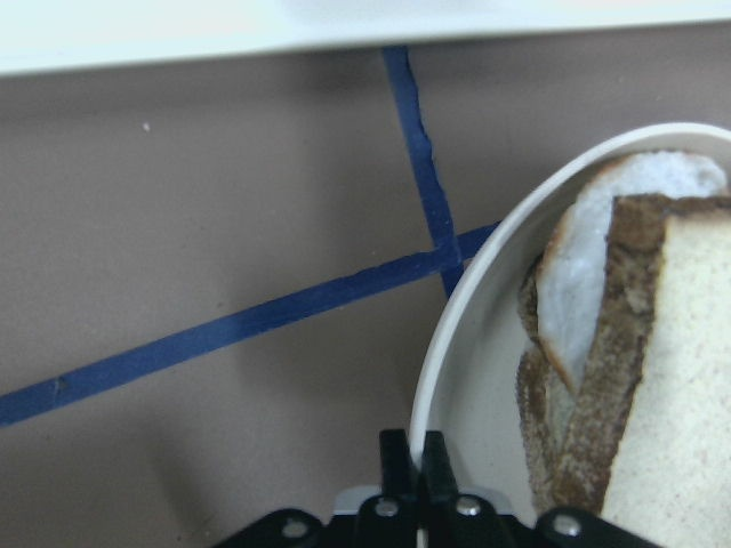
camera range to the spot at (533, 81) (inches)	7.8
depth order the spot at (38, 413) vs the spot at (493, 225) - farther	spot at (493, 225)
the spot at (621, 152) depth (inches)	7.4
